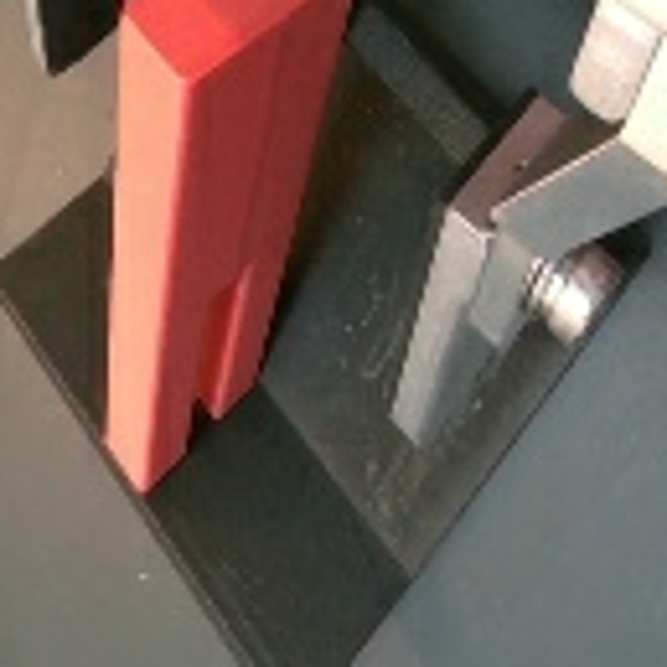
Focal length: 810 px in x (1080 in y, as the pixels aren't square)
Q1. The spot at pixel x=12, y=59 vs the spot at pixel x=121, y=131, which is nearer the lens?
a: the spot at pixel x=121, y=131
b: the spot at pixel x=12, y=59
A1. a

Q2. Is the spot at pixel x=23, y=142 less than 10 cm away from where the picture was taken?
a: Yes
b: No
A2. b

Q3. How far is it from the spot at pixel x=12, y=59 over to the spot at pixel x=23, y=142, in centimetres?
A3. 2.0 cm

Q4. Distance of the spot at pixel x=359, y=555 from the lens?
a: 10.8 cm
b: 20.0 cm
c: 37.1 cm
d: 5.8 cm
A4. b

Q5. Depth to the spot at pixel x=545, y=369, please.
a: 34.9 cm
b: 18.5 cm
A5. b

Q6. Check which of the spot at pixel x=219, y=235 and the spot at pixel x=7, y=380 is farther from the camera.
a: the spot at pixel x=219, y=235
b: the spot at pixel x=7, y=380
A6. b

Q7. Determine the distance from the spot at pixel x=121, y=131 to the spot at pixel x=219, y=235.
a: 2.6 cm
b: 1.2 cm
c: 0.3 cm
d: 0.6 cm
A7. a

